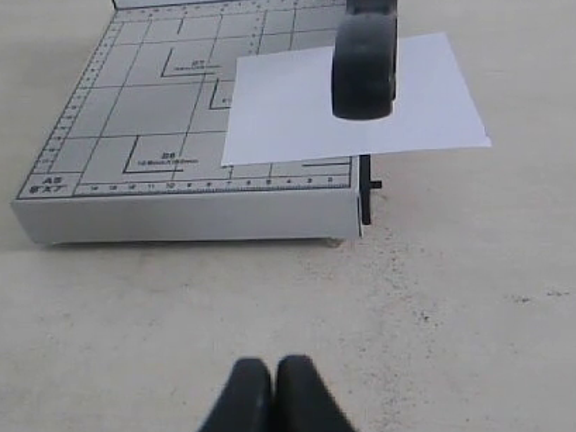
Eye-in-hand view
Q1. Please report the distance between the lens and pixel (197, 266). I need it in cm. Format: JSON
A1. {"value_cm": 35.5}

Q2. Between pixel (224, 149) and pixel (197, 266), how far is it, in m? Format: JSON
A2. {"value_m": 0.062}

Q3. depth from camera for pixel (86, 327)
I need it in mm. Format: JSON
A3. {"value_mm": 336}

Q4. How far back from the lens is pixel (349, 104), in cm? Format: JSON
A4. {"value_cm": 19.7}

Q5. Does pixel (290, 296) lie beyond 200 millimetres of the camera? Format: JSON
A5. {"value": true}

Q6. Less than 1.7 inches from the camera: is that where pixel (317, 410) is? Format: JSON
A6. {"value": false}

